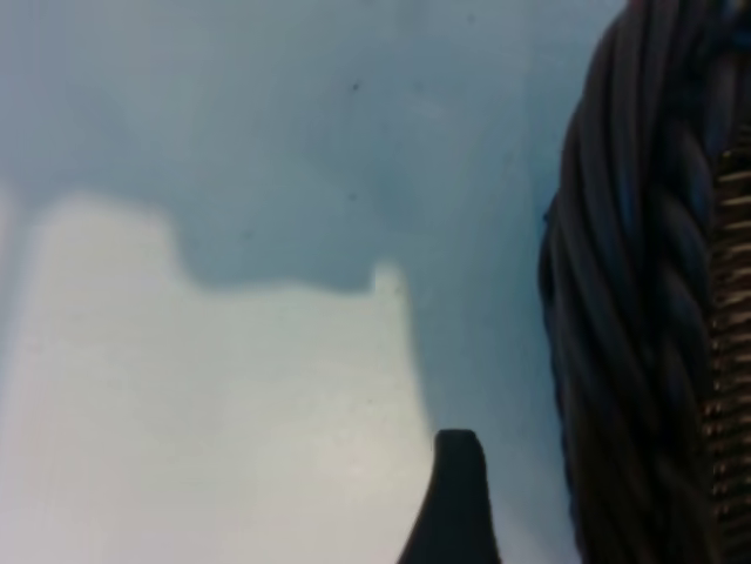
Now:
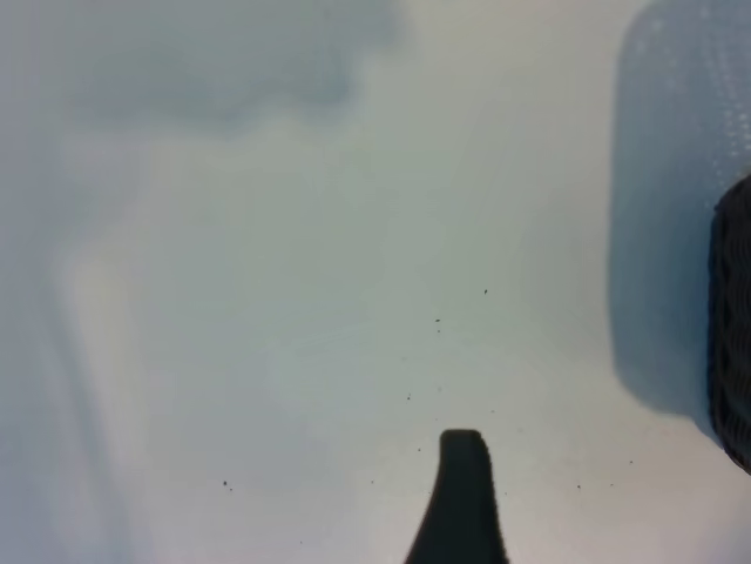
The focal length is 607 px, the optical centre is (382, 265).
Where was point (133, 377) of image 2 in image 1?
out of view
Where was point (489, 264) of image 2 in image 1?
out of view
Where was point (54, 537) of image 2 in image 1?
out of view
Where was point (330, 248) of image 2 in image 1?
out of view
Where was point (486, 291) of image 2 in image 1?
out of view
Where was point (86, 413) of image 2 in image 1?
out of view
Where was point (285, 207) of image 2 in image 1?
out of view
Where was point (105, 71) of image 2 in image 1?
out of view
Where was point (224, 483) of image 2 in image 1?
out of view
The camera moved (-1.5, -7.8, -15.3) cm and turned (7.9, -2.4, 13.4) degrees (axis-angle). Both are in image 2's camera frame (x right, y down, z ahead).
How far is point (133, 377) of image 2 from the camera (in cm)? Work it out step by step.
In image 1: out of view, so can't triangulate
Depth ~ 27.4 cm
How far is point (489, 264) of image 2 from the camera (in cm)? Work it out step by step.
In image 1: out of view, so can't triangulate
Depth ~ 26.7 cm
